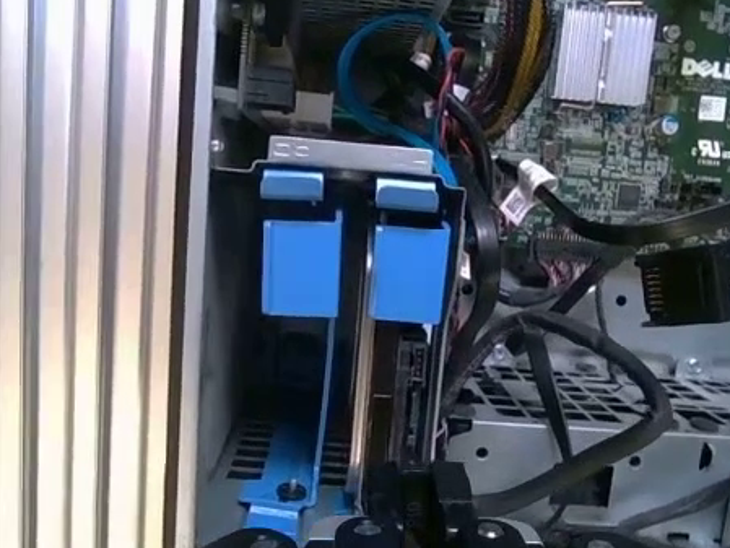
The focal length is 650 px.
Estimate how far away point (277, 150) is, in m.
0.169
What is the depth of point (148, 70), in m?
0.313
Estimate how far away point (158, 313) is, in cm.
33.0
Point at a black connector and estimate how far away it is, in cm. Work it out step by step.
Location: (688, 285)
Edges: (680, 249), (692, 324)
Apparent size = √((692 − 680)² + (324 − 249)²) = 76 px
True size ≈ 1.4 cm
Distance from the camera = focal length × true size / apparent size = 650 × 1.4 / 76 = 12.0 cm
